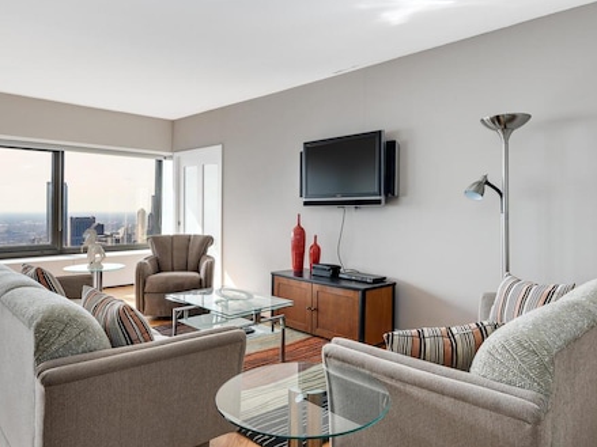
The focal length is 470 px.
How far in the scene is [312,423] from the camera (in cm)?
141

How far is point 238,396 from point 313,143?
3.26m

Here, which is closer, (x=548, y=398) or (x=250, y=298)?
(x=548, y=398)

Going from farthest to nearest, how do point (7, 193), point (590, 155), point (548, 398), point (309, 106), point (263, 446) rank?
point (7, 193)
point (309, 106)
point (590, 155)
point (263, 446)
point (548, 398)

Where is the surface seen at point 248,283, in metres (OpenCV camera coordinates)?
(-0.60, 0.71, 5.60)

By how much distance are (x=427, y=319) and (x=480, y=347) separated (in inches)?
87.6

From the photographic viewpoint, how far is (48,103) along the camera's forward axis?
5.70 meters

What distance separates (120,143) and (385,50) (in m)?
4.08

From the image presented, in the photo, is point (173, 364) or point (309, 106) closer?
point (173, 364)

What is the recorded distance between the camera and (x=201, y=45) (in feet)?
12.3

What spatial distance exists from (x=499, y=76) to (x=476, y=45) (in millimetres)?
320

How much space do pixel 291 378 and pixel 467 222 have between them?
222 cm

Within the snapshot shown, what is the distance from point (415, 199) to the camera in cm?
388

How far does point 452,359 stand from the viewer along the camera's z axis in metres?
1.73

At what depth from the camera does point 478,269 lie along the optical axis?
348 centimetres

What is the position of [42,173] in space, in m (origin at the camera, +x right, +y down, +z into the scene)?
(-3.30, -0.65, 6.07)

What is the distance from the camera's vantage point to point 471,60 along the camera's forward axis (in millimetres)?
3498

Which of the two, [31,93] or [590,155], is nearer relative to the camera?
[590,155]

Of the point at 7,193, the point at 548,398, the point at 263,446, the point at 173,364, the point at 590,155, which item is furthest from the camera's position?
the point at 7,193

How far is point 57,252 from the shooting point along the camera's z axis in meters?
6.17

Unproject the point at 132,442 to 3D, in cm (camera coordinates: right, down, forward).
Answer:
(-64, 84, 184)

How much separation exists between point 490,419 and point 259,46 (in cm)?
320

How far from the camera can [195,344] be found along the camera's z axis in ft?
6.49
